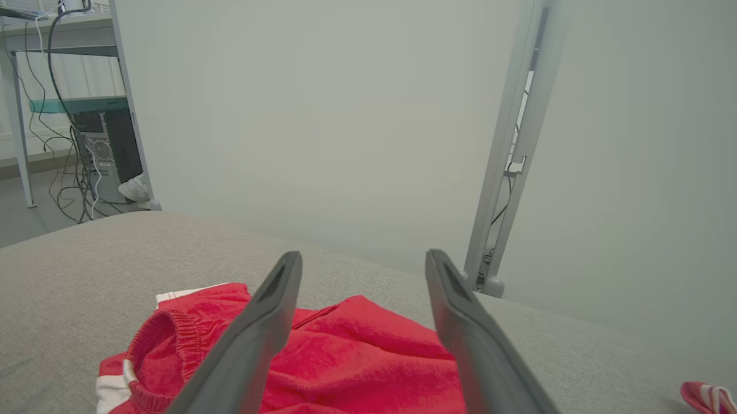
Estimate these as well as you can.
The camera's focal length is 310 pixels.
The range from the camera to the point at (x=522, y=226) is 61.0 cm.
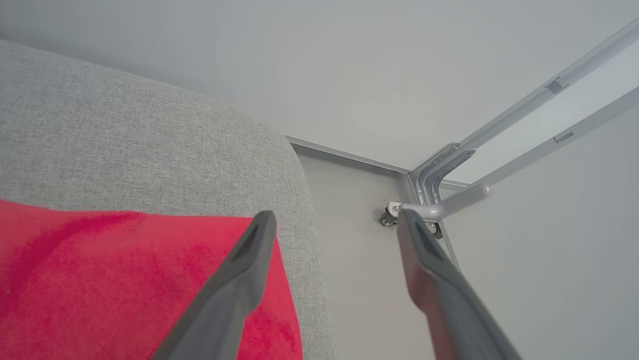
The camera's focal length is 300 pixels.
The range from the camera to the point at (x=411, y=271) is 8.3 cm.
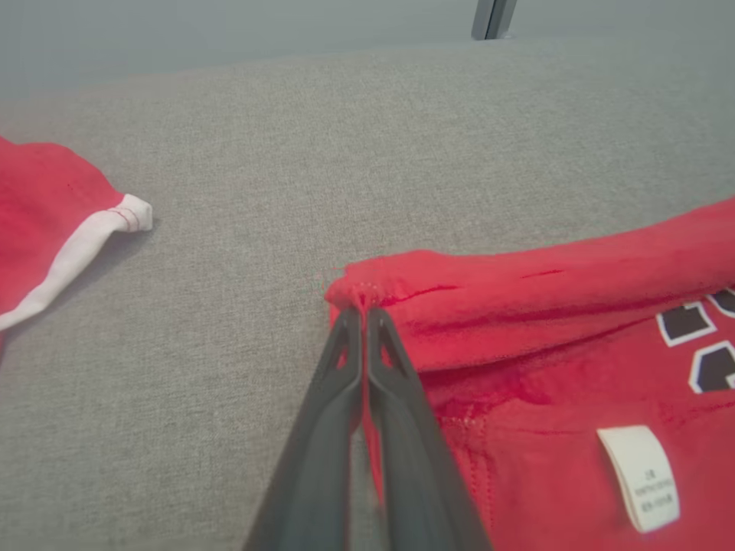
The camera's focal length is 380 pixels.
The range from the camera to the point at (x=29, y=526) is 12.6 cm.
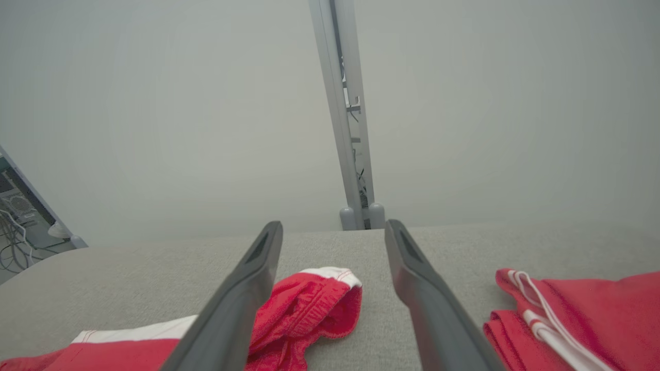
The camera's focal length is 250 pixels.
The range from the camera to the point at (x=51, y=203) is 78.6 cm.
